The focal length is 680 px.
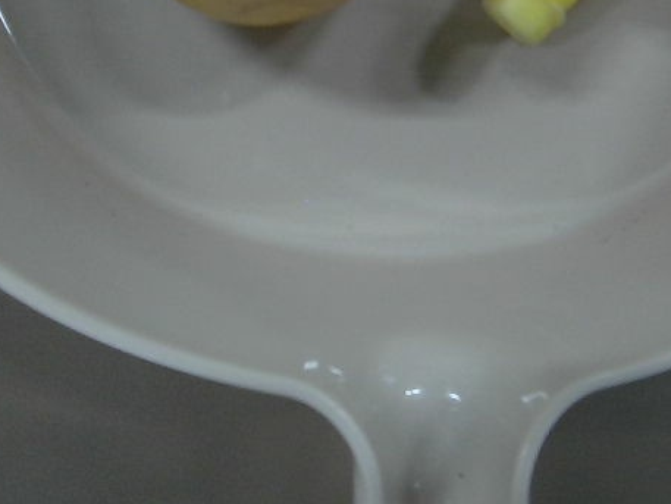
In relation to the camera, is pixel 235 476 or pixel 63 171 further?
pixel 235 476

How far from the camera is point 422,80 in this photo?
0.161m

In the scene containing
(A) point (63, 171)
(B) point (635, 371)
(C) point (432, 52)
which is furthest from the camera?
(C) point (432, 52)

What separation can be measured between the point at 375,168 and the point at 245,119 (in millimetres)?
32

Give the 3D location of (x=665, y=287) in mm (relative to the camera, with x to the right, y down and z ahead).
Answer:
(70, 8, 141)

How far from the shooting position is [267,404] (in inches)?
7.07

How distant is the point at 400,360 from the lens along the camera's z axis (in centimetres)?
13.3

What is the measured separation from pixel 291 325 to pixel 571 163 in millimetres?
88

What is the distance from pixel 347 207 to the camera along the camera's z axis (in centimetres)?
16.1

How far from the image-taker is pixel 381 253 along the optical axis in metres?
0.160

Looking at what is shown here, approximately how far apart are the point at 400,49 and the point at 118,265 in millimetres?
80

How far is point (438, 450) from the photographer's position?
12.5 cm

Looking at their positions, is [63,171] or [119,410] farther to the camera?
[119,410]

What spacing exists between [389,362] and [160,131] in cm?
7.3

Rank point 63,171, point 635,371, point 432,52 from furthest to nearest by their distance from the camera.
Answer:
point 432,52
point 63,171
point 635,371

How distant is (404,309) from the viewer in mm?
145

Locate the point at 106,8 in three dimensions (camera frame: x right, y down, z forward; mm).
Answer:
(-49, -52, 150)

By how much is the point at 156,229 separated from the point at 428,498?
77 millimetres

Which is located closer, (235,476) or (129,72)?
(129,72)

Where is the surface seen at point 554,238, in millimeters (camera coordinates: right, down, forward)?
(52, -3, 160)

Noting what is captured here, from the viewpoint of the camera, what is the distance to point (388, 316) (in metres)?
0.142

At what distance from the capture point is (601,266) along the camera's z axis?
149 millimetres
